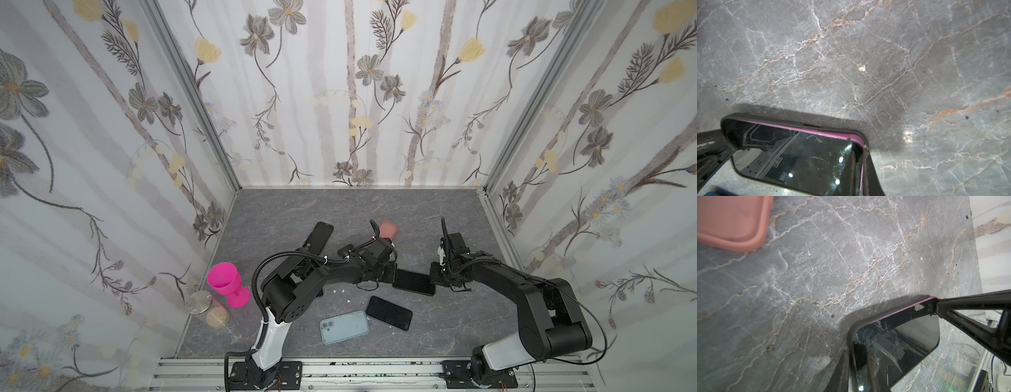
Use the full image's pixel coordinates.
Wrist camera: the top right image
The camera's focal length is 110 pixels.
- How much do the fingers need to go left or right to get in line with the phone case at (773, 123)?
- Left: 3.3 inches.
- Range to the phone case at (773, 123)?
- Approx. 4.4 inches.
